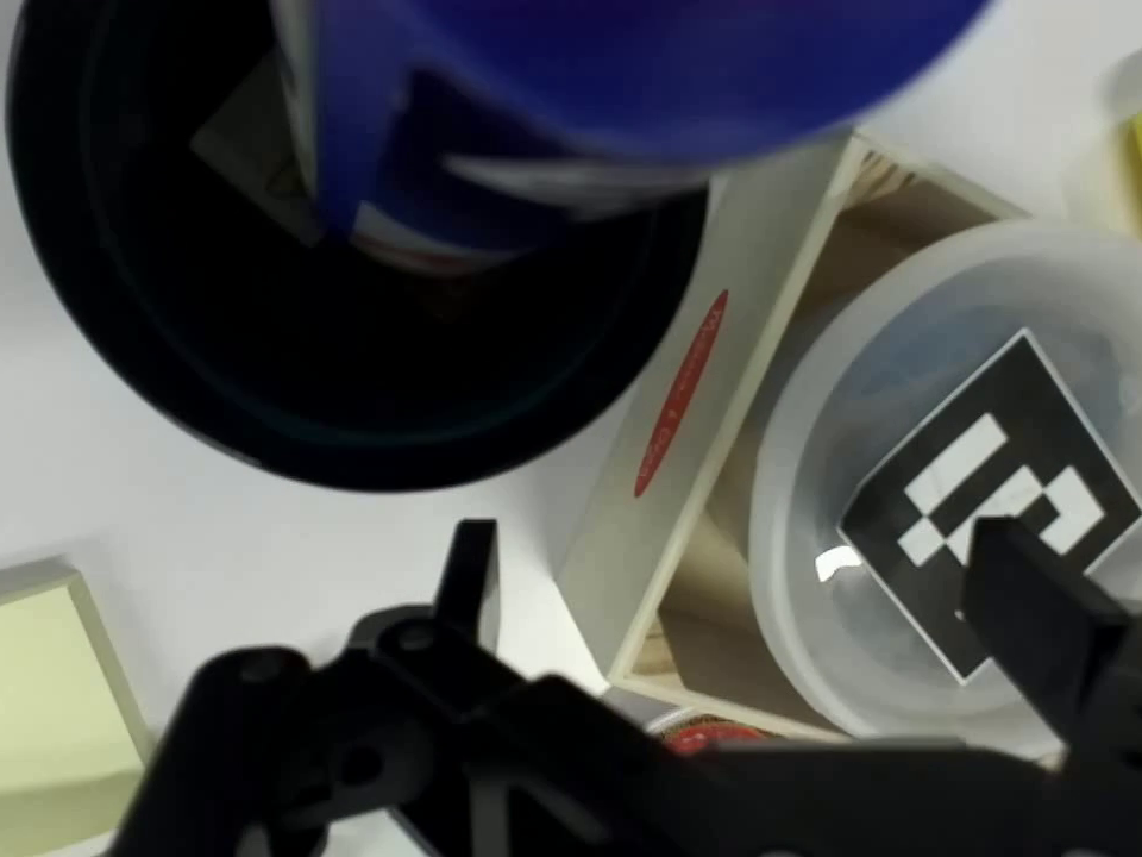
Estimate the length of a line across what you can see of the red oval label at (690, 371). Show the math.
Physical span ≈ 5.5 cm
Endpoints: (636, 495), (726, 291)
Span in the image = sqrt((726 - 636)^2 + (495 - 291)^2) = 223 px
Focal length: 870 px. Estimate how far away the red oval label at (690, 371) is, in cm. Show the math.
Depth = focal length * physical span / span in the image = 870 * 5.5 / 223 = 21.5 cm
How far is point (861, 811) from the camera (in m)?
0.086
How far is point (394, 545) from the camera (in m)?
0.244
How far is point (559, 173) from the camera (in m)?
0.060
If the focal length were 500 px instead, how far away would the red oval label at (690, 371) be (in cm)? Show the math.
Depth = focal length * physical span / span in the image = 500 * 5.5 / 223 = 12.3 cm
